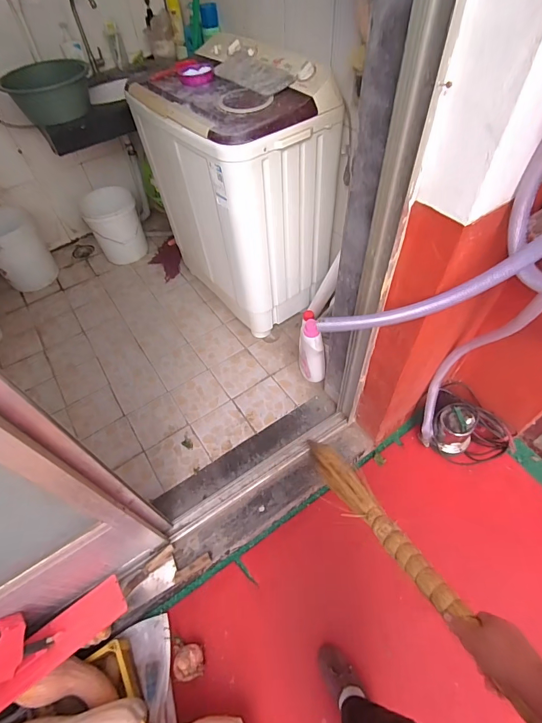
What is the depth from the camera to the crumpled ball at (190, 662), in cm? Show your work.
Edges: (187, 643), (187, 682)
Actual size across the line of sight ≈ 11.4 cm
Apparent size = 682 − 643 = 39 px
Focal length ≈ 370 px
Depth = focal length × actual size ÷ apparent size = 370 × 11.4 ÷ 39 = 108.2 cm
